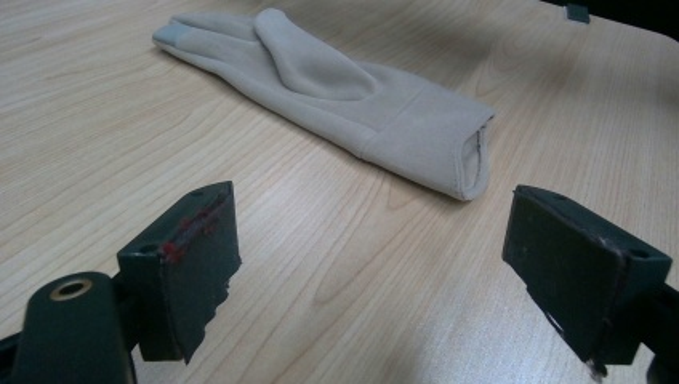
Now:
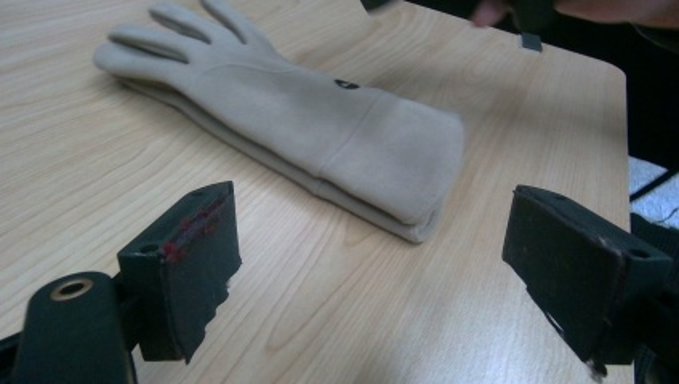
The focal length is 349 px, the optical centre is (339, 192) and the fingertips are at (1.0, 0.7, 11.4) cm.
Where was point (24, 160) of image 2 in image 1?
[80, 123]
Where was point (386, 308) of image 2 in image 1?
[431, 269]
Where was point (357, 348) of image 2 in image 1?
[403, 305]
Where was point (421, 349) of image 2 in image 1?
[467, 309]
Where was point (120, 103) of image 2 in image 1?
[166, 71]
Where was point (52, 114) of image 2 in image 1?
[103, 81]
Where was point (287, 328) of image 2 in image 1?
[333, 284]
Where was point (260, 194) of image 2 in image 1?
[303, 157]
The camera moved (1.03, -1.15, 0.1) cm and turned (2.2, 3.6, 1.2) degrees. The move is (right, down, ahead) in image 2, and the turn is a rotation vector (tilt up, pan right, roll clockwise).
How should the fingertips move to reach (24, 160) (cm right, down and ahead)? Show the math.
In image 1: (80, 123)
Lens distortion: small
With the camera's turn undone = (80, 123) rotated by (-2.2, -3.6, -1.2) degrees = (45, 140)
Parallax in x = 45 − 24 = 21 px
Pixels from centre = 45 − 339 = -294 px
Depth = (focal length × move right − pixels from centre × move ahead) / parallax = (349 × 1.03 − (-294) × 0.1) / 21 = (359.47 − (-29.4)) / 21 = 388.87 / 21 = 18.5 cm
Right of the camera ≈ -16.9 cm
Down from the camera ≈ -1.7 cm
Offset = (right, down, depth) − fingertips = (-16.9, -1.7, 18.5) − (1.0, 0.7, 11.4) = (-17.9, -2.4, 7.1) cm
Between the fingers? no
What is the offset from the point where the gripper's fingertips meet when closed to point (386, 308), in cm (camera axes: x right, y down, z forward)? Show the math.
In image 1: (431, 269)
Lens distortion: small
With the camera's turn undone = (431, 269) rotated by (-2.2, -3.6, -1.2) degrees = (410, 280)
Parallax in y = 280 − 308 = -28 px
Pixels from centre = 280 − 192 = 88 px
Depth = (focal length × move down − pixels from centre × move ahead) / parallax = (349 × (-1.15) − 88 × 0.1) / (-28) = (-401.35 − 8.8) / (-28) = -410.15 / (-28) = 14.6 cm
Right of the camera = (x − centre x) × depth / focal length = (386 − 339) × 14.6 / 349 = 2.0 cm
Down from the camera = (y − centre y) × depth / focal length = (308 − 192) × 14.6 / 349 = 4.9 cm
Offset = (right, down, depth) − fingertips = (2.0, 4.9, 14.6) − (1.0, 0.7, 11.4) = (1.0, 4.2, 3.2) cm
Between the fingers? no
